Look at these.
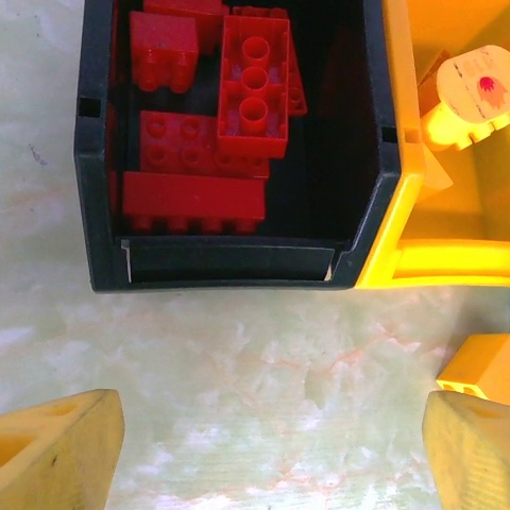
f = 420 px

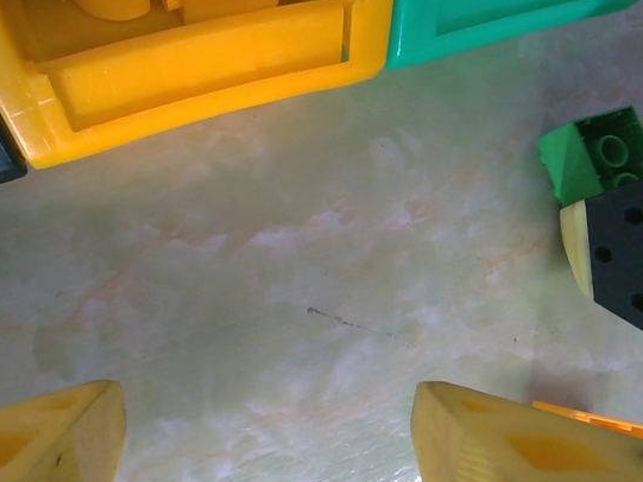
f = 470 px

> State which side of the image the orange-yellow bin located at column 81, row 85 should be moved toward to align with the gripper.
right
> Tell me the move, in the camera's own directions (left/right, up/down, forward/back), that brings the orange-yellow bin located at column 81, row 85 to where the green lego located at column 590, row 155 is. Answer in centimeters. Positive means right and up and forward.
(+17.8, -1.1, +5.4)
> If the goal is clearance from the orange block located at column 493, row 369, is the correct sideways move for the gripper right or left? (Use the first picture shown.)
left
